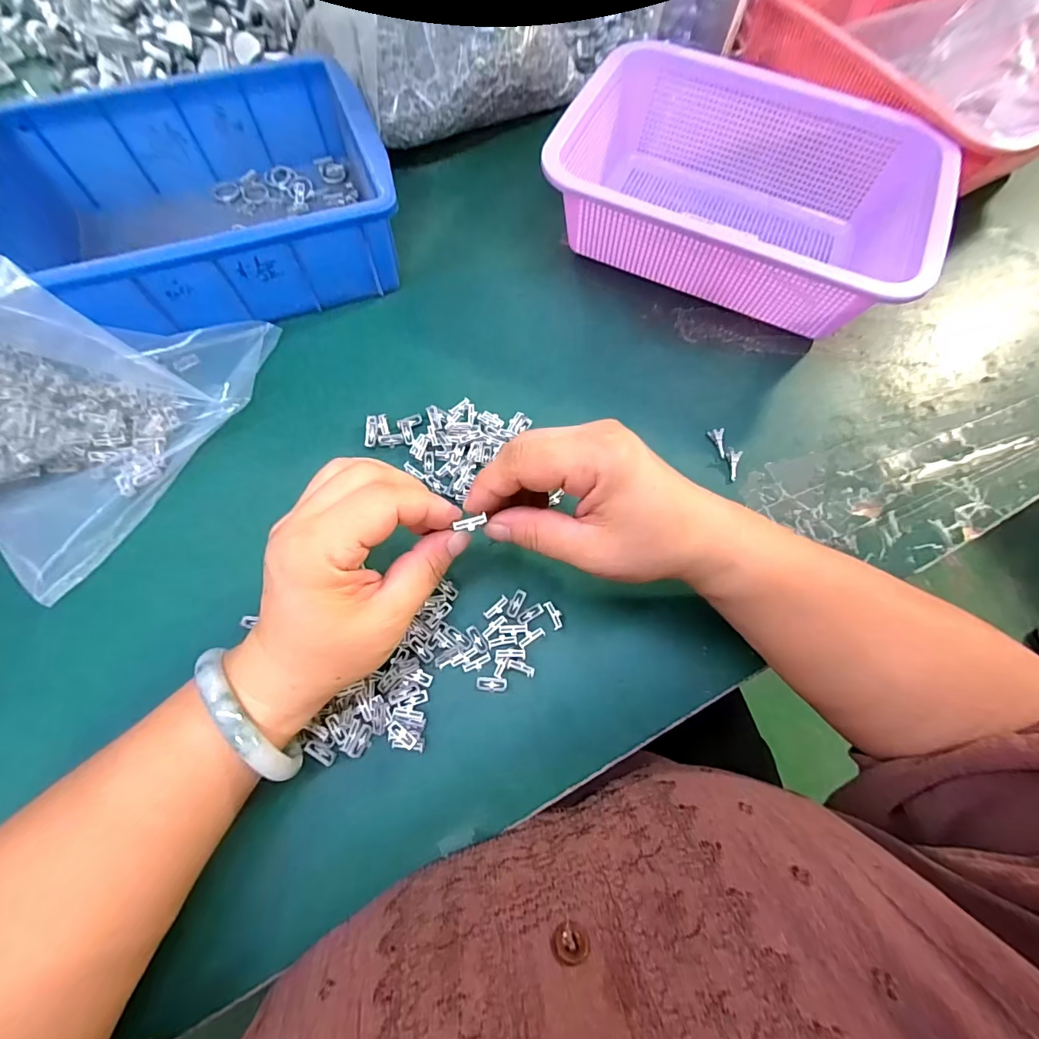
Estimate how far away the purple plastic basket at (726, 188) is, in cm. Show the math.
Opposite edges: (556, 125), (946, 256)
Real span ≈ 31.6 cm
Apparent span = sqrt((946 - 556)^2 + (256 - 125)^2) = 411 px
Focal length ≈ 460 px
Distance = focal length * real span / apparent span = 460 * 31.6 / 411 = 35.4 cm
